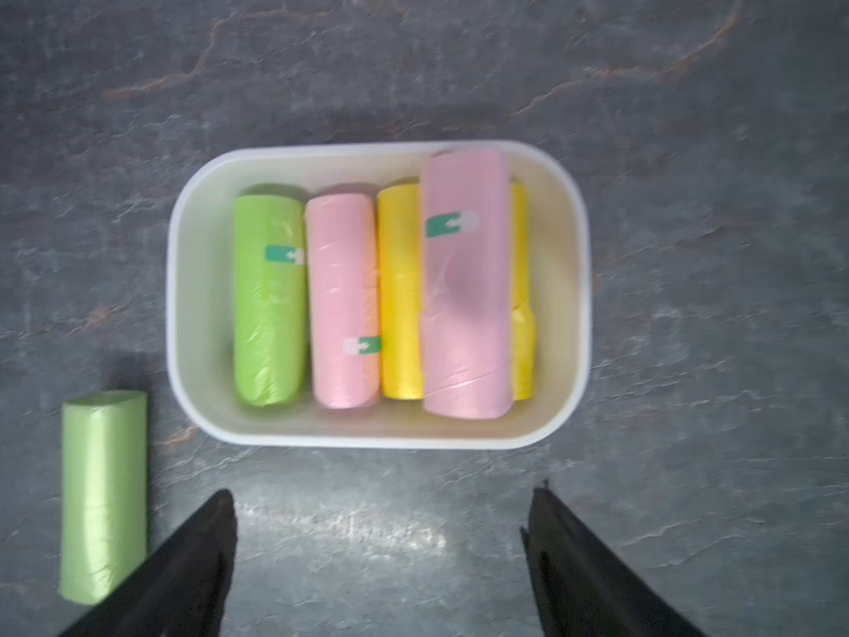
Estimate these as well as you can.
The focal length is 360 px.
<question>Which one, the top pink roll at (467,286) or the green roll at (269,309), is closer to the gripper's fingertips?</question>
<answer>the top pink roll</answer>
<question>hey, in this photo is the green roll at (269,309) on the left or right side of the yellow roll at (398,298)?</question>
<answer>left</answer>
